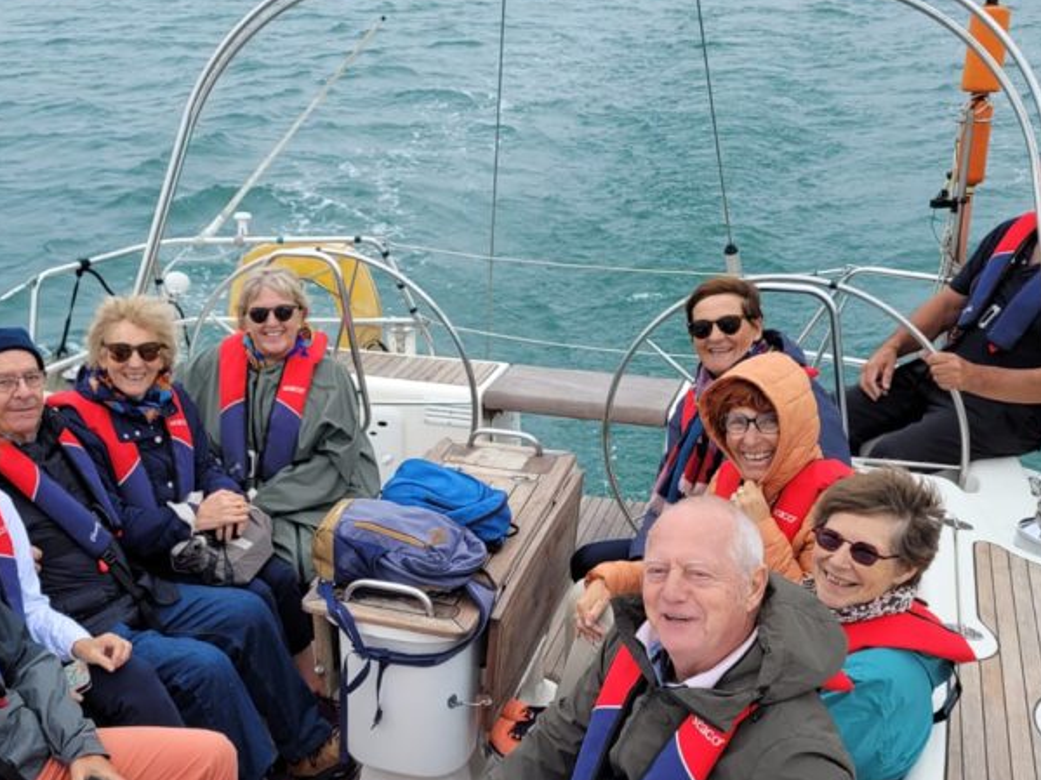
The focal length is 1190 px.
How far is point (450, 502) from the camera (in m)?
2.65
